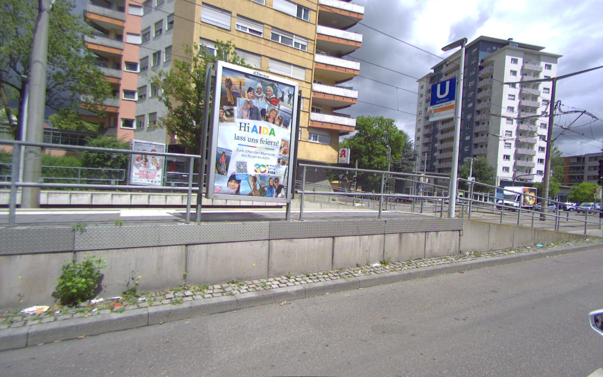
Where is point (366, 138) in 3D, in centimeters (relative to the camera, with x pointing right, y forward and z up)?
(820, 4054, 666)

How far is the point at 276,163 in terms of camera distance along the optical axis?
16.0 feet

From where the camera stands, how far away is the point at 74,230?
346cm

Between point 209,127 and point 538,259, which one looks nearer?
point 209,127

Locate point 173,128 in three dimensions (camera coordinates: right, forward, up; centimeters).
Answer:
(-957, 2273, 443)

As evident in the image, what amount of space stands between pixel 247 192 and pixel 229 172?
38cm

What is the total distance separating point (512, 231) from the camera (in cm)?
854

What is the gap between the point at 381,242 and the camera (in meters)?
5.92

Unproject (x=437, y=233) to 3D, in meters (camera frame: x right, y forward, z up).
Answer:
(2.94, 6.76, -0.89)

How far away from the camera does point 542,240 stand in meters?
9.48

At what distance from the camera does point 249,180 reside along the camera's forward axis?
4585mm

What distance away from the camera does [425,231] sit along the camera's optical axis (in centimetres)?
658

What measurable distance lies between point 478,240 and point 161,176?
12.6 m

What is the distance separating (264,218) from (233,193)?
758 mm

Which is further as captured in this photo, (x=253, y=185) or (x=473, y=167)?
(x=473, y=167)

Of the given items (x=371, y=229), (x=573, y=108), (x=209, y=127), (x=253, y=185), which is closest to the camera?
(x=209, y=127)

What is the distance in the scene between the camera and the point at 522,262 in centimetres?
691

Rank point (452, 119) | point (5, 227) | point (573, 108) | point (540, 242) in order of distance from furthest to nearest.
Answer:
point (573, 108), point (540, 242), point (452, 119), point (5, 227)

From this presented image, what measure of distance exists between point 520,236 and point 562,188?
282 ft

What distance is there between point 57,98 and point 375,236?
2949 centimetres

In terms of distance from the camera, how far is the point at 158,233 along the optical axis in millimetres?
3900

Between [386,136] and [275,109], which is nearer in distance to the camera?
[275,109]

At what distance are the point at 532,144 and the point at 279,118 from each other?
90417mm
